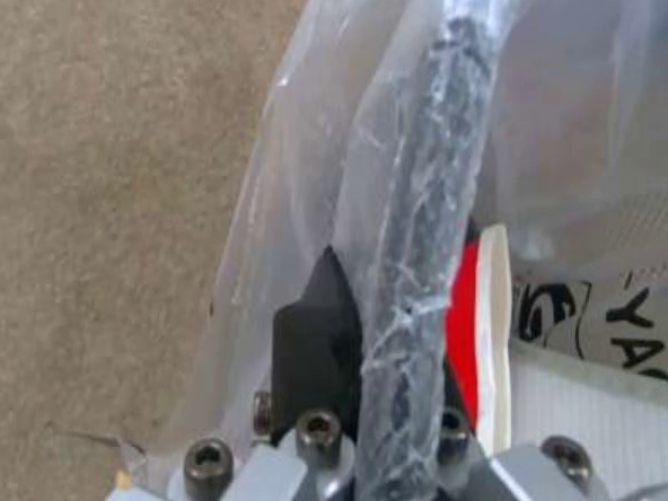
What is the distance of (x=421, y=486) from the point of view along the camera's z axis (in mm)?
94

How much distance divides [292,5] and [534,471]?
0.441 m

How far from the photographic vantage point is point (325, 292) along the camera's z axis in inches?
5.51

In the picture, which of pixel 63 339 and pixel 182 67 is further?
pixel 182 67

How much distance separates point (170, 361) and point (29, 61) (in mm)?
199

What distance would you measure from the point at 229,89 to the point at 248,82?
17mm

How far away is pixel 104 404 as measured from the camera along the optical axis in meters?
0.357

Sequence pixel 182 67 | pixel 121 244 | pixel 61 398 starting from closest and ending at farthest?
1. pixel 61 398
2. pixel 121 244
3. pixel 182 67

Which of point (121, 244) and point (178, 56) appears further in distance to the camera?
point (178, 56)

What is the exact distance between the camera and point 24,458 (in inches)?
13.16

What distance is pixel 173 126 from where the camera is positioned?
1.383ft

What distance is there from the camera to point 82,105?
402 mm

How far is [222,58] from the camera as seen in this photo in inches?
17.65

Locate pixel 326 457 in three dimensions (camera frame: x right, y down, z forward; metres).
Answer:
(-0.001, 0.029, 0.101)

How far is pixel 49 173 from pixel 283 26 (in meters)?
0.210

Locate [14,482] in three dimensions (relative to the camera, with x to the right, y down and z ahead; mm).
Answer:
(-202, 110, 329)

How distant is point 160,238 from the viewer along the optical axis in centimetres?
39.8

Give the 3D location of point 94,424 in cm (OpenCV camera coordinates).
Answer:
(-15.9, 8.6, 35.1)

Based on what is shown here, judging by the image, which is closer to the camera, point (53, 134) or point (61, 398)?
point (61, 398)

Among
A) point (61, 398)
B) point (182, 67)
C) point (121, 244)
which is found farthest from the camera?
point (182, 67)

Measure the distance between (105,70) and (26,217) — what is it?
0.103 m

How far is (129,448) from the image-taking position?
353 millimetres
